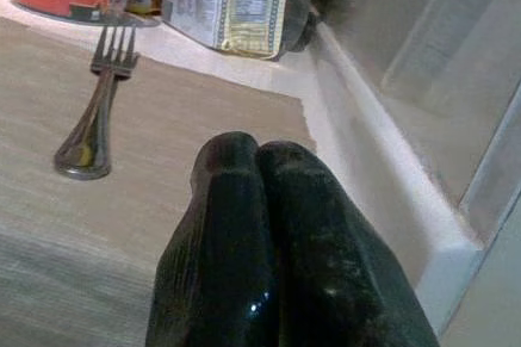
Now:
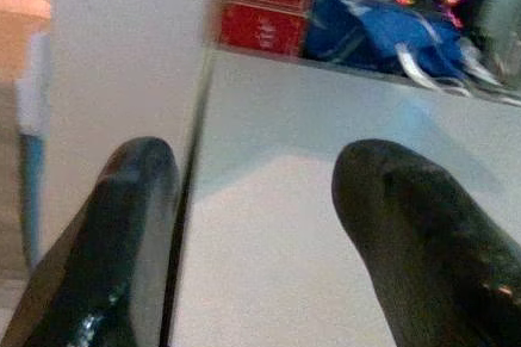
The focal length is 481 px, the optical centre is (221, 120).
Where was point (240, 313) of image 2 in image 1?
out of view
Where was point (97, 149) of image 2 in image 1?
out of view
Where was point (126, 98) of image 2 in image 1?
out of view
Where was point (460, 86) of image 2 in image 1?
out of view
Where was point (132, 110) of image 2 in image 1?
out of view
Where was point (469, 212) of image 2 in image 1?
on the gripper
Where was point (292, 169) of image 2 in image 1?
out of view
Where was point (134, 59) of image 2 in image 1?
out of view
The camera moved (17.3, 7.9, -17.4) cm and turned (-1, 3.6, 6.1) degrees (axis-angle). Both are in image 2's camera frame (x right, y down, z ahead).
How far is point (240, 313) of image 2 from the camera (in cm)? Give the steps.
Match in image 1: out of view, so can't triangulate
Estimated depth ≈ 26.6 cm
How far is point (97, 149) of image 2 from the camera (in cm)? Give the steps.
Match in image 1: out of view, so can't triangulate
Estimated depth ≈ 32.6 cm
